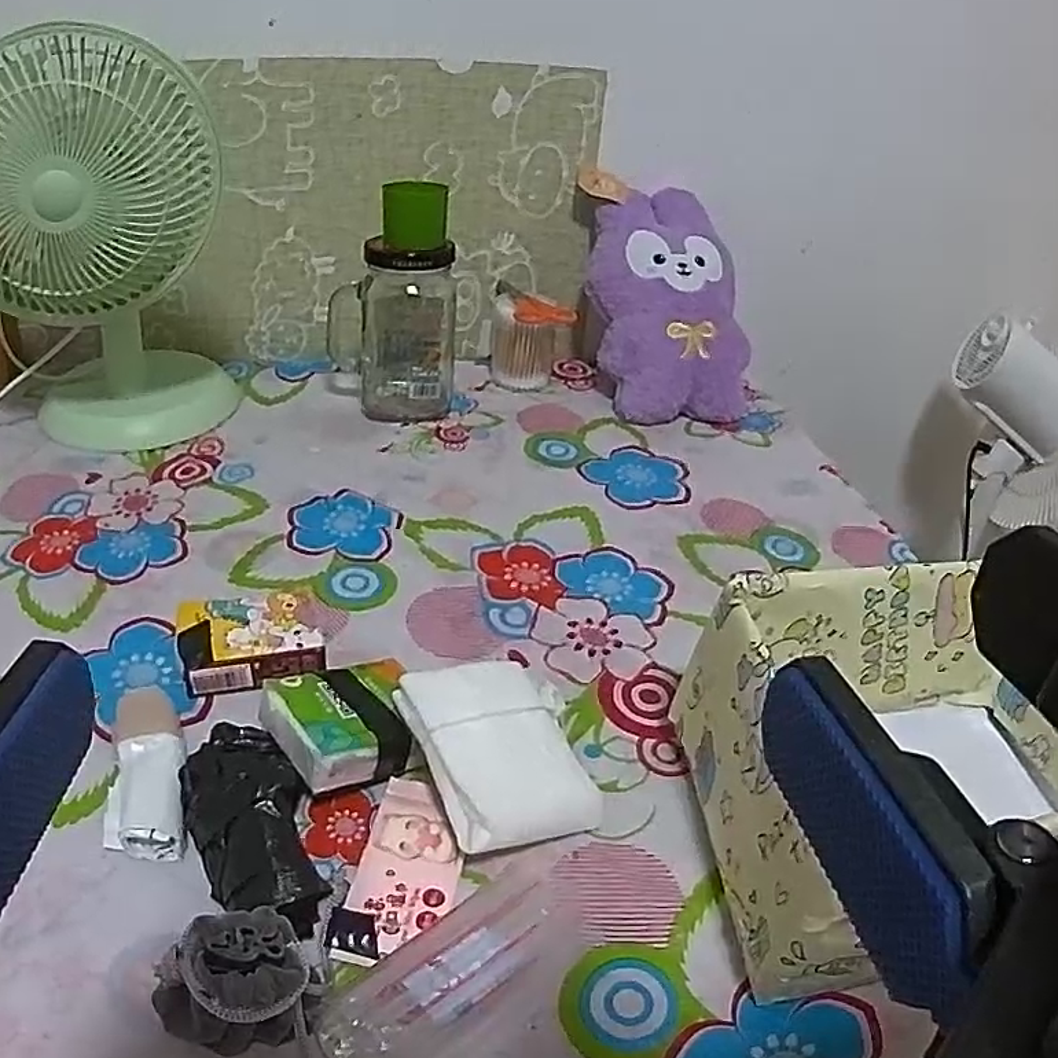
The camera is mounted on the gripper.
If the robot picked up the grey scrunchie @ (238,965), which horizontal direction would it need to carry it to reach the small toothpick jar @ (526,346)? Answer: Right
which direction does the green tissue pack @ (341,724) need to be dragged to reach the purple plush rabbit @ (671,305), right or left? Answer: Right
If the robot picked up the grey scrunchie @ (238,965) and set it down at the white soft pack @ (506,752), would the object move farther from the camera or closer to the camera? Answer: Farther
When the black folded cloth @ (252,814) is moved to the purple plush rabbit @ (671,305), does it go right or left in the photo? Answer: Right
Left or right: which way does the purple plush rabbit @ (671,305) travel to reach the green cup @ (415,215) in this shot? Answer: Left
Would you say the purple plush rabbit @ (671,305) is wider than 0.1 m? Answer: Yes
